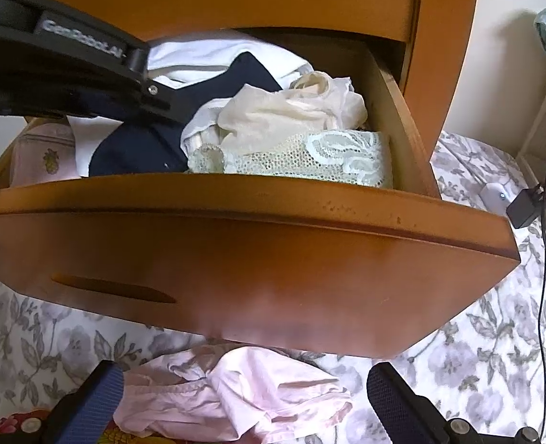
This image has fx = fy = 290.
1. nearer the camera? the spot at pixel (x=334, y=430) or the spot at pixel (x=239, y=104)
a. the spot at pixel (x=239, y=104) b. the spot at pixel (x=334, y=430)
a
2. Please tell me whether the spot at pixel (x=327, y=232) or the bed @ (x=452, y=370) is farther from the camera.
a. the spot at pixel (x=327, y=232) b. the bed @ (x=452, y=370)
b
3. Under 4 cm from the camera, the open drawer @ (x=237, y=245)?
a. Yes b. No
b
